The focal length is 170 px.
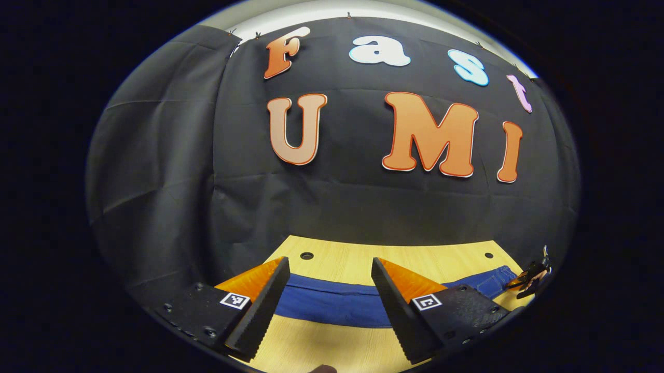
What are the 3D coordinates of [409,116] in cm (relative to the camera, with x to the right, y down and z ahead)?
(23.9, -26.4, 43.2)

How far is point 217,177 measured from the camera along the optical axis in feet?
1.96

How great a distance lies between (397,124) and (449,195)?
0.35 m

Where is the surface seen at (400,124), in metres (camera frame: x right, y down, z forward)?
(0.212, -0.237, 0.448)

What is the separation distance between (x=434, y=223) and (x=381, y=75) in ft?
2.12

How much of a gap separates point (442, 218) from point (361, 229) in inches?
13.27

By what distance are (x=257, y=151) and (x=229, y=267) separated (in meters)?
0.69

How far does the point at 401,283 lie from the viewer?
9.6 centimetres

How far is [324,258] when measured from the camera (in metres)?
0.60

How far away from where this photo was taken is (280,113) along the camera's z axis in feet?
1.65

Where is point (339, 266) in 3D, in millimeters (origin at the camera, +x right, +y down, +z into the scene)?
(26, 318, 556)

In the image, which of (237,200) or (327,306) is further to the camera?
(237,200)

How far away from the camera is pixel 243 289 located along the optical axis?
81 mm

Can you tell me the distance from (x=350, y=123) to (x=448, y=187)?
16.91 inches

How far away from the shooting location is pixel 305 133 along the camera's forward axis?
0.51 metres

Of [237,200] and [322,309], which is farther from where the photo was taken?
[237,200]

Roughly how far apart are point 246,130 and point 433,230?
0.88 meters

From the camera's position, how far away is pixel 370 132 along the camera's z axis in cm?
48.4

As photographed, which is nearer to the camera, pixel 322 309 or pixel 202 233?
pixel 322 309

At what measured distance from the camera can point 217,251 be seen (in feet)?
2.04

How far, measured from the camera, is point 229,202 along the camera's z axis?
0.64 m
